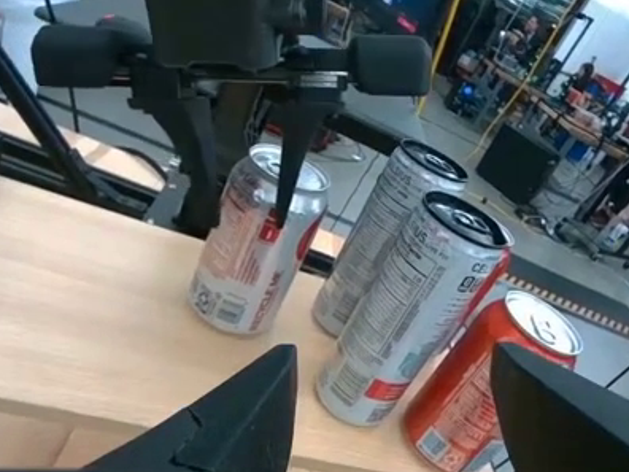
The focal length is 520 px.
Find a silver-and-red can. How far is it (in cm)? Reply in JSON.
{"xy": [445, 255], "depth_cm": 28.5}
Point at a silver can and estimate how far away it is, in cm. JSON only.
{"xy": [421, 172], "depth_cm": 36.0}
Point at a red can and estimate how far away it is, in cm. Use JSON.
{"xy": [453, 429], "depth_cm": 33.1}
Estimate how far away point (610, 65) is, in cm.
435.2
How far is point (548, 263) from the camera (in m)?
3.60
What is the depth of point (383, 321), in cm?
31.4
